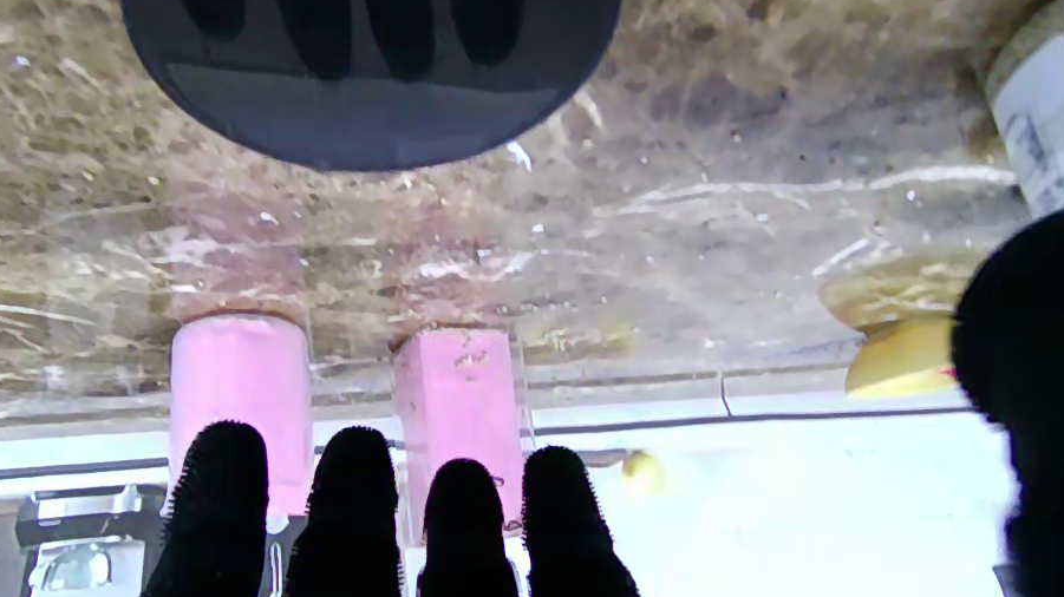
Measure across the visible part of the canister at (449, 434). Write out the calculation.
Real span ≈ 6.0 cm
Opposite edges: (403, 439), (521, 428)
Apparent span = √((521 − 403)² + (439 − 428)²) = 119 px
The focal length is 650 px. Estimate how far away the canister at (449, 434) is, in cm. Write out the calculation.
Distance = focal length × real span / apparent span = 650 × 6.0 / 119 = 32.8 cm
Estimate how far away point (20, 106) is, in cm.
14.1
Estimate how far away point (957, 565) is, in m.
0.58
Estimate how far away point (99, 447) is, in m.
0.49
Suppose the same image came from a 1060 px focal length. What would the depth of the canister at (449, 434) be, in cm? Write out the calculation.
Distance = focal length × real span / apparent span = 1060 × 6.0 / 119 = 53.4 cm
